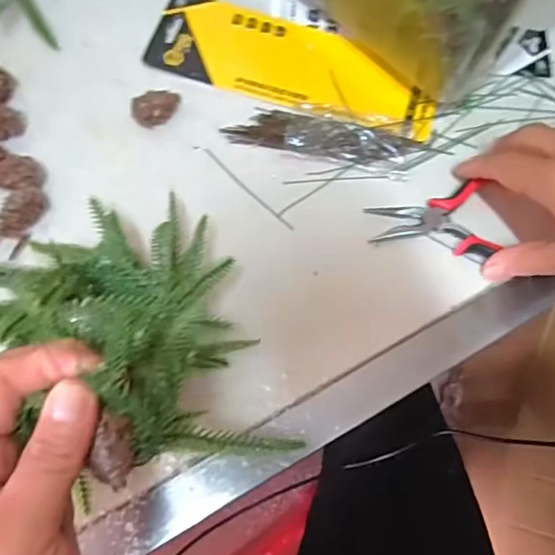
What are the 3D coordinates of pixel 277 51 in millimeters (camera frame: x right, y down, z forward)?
(0, -175, 407)

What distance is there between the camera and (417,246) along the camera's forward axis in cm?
35.8

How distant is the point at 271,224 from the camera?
1.179ft

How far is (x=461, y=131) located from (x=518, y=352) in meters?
0.55

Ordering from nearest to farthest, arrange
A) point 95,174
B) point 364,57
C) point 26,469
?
point 26,469 < point 95,174 < point 364,57

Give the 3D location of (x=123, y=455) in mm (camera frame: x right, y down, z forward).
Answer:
(-59, 68, 200)

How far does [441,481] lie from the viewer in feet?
1.65

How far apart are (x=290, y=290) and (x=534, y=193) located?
6.12 inches

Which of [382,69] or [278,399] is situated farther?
[382,69]

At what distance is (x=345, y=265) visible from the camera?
13.78 inches

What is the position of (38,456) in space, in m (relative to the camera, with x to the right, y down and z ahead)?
(-0.081, 0.060, 0.178)

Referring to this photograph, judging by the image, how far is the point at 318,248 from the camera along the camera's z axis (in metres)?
0.35

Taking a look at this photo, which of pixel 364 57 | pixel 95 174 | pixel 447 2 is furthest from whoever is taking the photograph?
pixel 364 57

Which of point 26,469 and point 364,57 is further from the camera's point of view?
point 364,57

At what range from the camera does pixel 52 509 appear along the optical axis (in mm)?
173

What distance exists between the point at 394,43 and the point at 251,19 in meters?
0.11

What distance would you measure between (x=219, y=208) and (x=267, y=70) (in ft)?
0.40

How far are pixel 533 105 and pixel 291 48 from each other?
0.621 ft

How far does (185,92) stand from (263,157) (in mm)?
79

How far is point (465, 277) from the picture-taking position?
1.146 ft

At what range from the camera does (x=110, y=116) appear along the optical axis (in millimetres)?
385

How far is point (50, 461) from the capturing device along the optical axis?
178 mm
